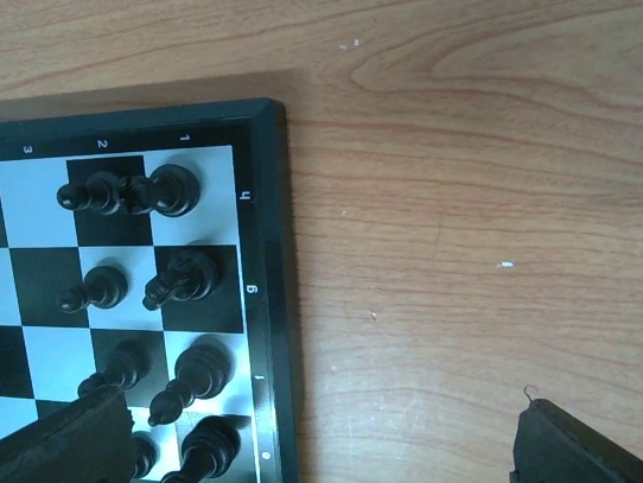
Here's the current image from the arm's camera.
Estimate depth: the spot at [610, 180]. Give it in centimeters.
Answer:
14.4 centimeters
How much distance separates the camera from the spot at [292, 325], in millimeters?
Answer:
166 millimeters
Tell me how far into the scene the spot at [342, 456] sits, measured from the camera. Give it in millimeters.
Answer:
179 millimeters
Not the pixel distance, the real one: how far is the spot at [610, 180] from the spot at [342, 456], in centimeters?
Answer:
13.6 centimeters
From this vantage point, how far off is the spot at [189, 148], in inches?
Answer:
6.1 inches
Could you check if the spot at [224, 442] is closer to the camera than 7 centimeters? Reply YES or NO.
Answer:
NO
